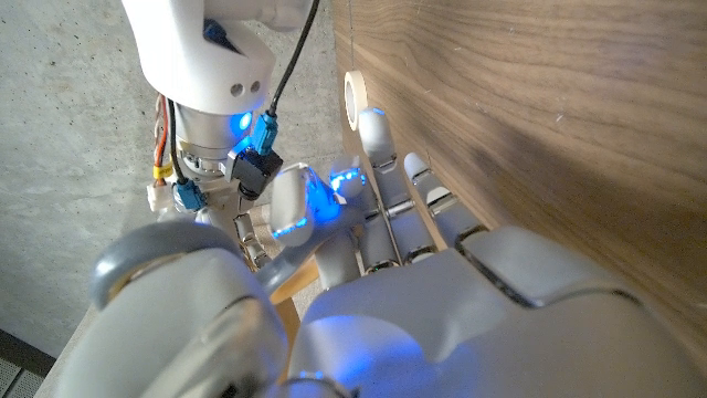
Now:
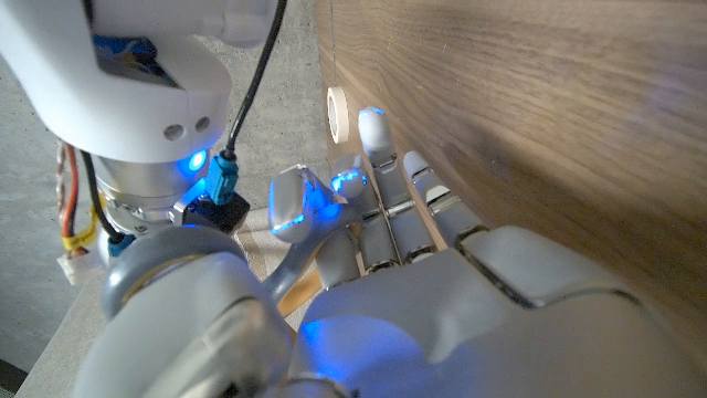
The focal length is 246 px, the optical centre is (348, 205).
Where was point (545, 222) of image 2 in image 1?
[633, 181]
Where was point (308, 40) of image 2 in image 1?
[324, 26]
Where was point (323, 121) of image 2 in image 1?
[338, 111]
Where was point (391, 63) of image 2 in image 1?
[420, 30]
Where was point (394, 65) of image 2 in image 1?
[424, 31]
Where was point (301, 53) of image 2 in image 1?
[316, 41]
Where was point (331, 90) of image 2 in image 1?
[349, 74]
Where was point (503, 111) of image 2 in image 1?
[573, 51]
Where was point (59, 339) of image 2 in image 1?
[85, 327]
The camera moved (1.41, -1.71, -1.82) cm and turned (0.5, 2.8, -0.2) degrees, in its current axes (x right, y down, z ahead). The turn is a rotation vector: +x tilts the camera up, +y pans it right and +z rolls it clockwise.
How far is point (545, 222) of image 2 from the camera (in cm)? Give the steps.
Match in image 1: (633, 181)
Lens distortion: small
With the camera's turn undone = (633, 181) rotated by (-0.5, -2.8, 0.2) degrees = (606, 185)
Disparity in x = 606 − 545 = 61 px
Pixels from centre = 606 − 348 = 258 px
Depth = (focal length × move right − pixels from centre × move ahead) ÷ disparity = (246 × 1.41 − 258 × (-1.82)) ÷ 61 = (346.86 − (-469.56)) ÷ 61 = 816.42 ÷ 61 = 13.4 cm
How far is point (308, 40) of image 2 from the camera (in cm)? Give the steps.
Match in image 1: (324, 26)
Lens distortion: small, but non-square pixels can throw off triangulation
Estimated depth ≈ 71.7 cm
